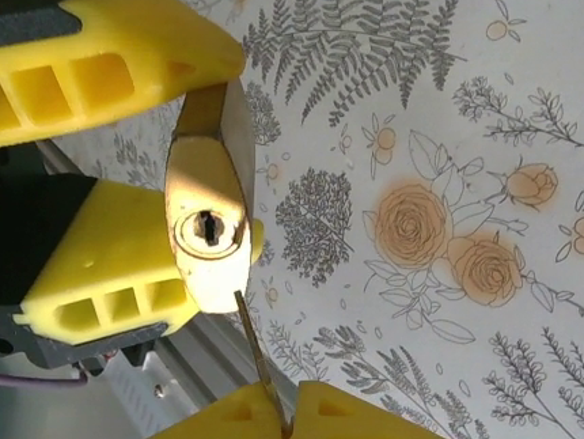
The point at [34, 290] sits 13 centimetres from the camera.
Taking depth into account, the point at [122, 156] and the point at [34, 290] are 34 centimetres apart.
Between the point at [122, 156] and the point at [481, 301], the one that comes first in depth is the point at [481, 301].
From the look of it, the point at [431, 233] is 24 centimetres from the camera.
